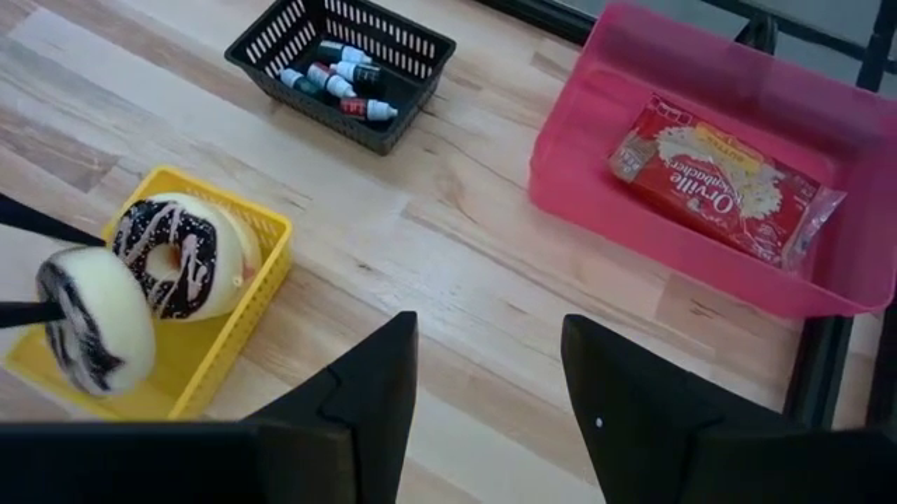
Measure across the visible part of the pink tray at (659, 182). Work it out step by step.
Physical span: about 19.4 cm
Edge pixels: (692, 276), (773, 59)
Apparent span = sqrt((773 - 692)^2 + (276 - 59)^2) = 232 px
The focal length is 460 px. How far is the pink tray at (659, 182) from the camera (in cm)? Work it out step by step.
Distance = focal length * physical span / apparent span = 460 * 19.4 / 232 = 38.5 cm
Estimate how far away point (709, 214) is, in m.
0.366
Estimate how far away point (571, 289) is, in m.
0.358
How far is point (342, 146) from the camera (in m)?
0.398
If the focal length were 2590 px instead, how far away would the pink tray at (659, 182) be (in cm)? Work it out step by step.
Distance = focal length * physical span / apparent span = 2590 * 19.4 / 232 = 216.6 cm
